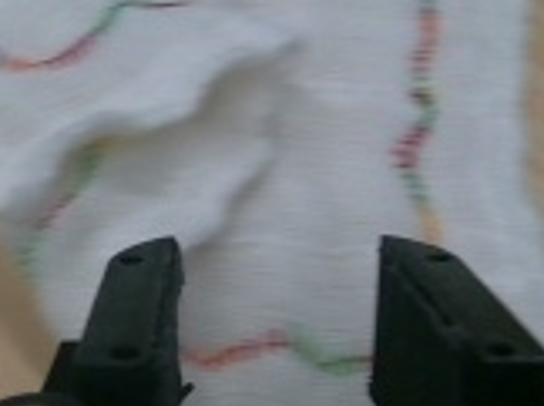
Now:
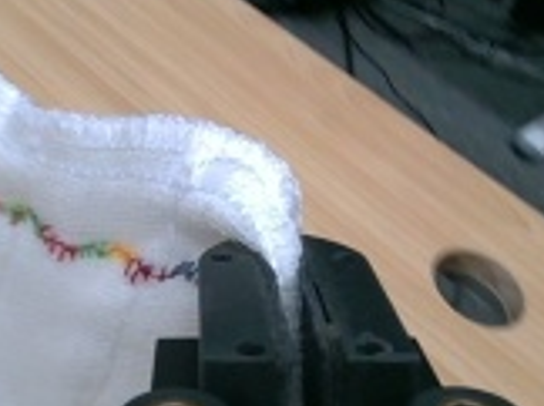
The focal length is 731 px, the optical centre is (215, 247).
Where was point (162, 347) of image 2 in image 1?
on the gripper
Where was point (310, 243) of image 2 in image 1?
on the gripper
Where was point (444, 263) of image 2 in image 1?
out of view
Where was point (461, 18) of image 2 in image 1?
out of view
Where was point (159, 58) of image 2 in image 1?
out of view
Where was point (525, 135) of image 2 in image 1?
out of view
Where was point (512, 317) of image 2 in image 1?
out of view
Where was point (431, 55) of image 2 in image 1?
out of view
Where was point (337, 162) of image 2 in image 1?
out of view
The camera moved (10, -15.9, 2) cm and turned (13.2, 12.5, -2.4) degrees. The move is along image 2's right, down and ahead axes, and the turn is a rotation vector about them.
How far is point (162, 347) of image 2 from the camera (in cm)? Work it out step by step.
Same point in image 1: it moves with the camera, so can't triangulate
Depth by eye: about 9.0 cm
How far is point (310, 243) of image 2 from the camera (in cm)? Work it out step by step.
Same point in image 1: it moves with the camera, so can't triangulate
Depth by eye: about 10.6 cm
